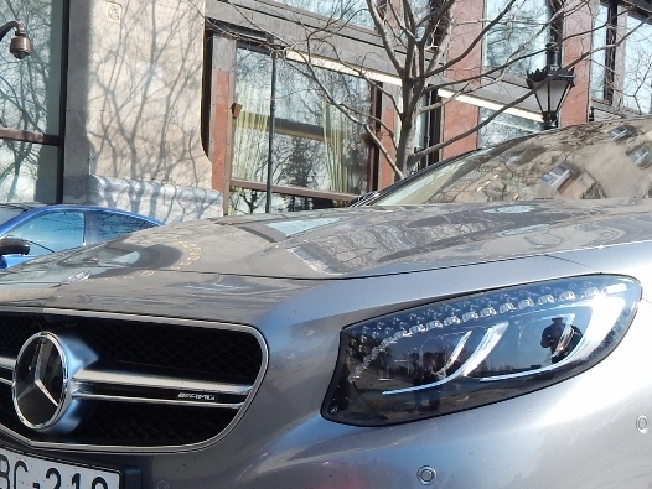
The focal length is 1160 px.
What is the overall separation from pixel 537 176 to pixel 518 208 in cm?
60

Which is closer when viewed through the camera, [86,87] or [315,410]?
[315,410]

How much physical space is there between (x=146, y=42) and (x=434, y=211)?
12.1 metres

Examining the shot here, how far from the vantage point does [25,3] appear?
14041 mm

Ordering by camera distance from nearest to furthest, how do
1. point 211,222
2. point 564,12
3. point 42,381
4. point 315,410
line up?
point 315,410 → point 42,381 → point 211,222 → point 564,12

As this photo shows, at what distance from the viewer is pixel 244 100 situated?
16.1 metres

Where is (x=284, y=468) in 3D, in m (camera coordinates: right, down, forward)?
(-0.07, 0.40, 2.04)

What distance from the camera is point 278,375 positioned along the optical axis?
2.11 m

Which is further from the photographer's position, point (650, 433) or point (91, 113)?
point (91, 113)

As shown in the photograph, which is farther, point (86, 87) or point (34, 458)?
point (86, 87)

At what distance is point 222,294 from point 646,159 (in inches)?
66.9

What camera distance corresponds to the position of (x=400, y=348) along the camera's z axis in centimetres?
208

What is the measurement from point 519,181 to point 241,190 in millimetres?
12767

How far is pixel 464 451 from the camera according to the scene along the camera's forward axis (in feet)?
6.49

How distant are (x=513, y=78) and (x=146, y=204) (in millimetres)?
7856

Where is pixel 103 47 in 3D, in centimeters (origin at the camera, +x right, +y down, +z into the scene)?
(-274, -242, 1426)

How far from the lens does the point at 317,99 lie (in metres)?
17.0

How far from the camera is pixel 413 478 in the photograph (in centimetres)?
197

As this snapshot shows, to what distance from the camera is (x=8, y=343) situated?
2707 millimetres

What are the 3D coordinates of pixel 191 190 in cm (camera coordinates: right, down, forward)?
(-177, -71, 1511)

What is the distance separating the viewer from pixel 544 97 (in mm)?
13130

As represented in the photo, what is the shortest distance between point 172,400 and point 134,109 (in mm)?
12693

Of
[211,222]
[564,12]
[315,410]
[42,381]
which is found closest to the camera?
[315,410]
